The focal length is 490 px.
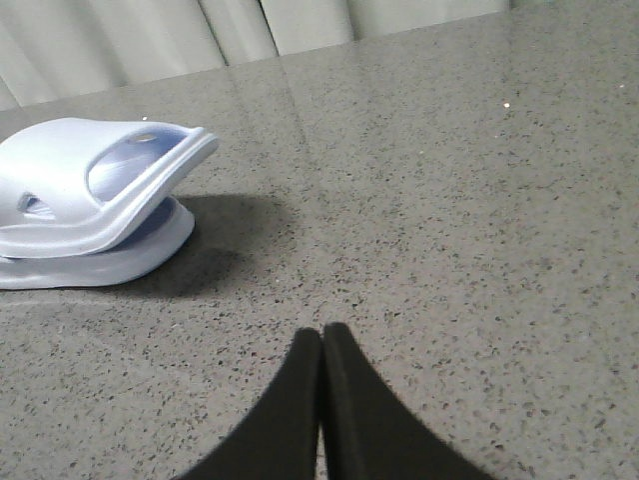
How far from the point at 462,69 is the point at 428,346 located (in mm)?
294

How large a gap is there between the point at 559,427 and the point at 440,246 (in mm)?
110

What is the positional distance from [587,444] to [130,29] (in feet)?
2.19

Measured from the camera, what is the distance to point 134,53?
66.0 cm

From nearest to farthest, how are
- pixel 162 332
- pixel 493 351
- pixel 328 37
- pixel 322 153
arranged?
pixel 493 351
pixel 162 332
pixel 322 153
pixel 328 37

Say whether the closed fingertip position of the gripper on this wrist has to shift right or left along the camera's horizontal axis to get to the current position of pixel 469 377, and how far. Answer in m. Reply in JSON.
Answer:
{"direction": "right", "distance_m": 0.059}

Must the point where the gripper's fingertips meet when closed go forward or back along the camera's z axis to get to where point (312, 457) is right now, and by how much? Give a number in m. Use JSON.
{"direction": "back", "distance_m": 0.051}

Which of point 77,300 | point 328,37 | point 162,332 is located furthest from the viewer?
point 328,37

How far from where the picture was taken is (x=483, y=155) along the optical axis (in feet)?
1.04

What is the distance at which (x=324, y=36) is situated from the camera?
574 millimetres

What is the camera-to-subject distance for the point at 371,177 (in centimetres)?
33.5

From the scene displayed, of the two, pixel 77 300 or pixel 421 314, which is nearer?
pixel 421 314

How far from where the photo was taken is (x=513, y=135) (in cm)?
32.6

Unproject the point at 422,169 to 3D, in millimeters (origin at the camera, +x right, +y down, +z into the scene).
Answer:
(66, -40, 326)

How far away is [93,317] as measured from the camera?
300 millimetres

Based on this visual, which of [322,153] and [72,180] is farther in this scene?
[322,153]

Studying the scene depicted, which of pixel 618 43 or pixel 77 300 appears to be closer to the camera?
pixel 77 300

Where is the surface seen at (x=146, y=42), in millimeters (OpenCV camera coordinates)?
(-231, -244, 642)

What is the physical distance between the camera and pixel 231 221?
1.122ft

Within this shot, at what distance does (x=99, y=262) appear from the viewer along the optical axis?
299 millimetres

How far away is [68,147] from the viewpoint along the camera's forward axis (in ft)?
0.87

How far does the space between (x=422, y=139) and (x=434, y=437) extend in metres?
0.31

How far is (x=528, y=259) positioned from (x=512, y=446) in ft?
0.31

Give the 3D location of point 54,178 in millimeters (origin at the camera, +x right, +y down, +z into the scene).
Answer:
(-136, -26, 250)

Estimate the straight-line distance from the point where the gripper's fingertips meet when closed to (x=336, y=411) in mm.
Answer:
38

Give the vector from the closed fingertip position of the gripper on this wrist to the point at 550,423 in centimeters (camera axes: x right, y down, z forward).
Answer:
(8.1, 3.8, 6.0)

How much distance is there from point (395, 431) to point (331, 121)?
1.215 feet
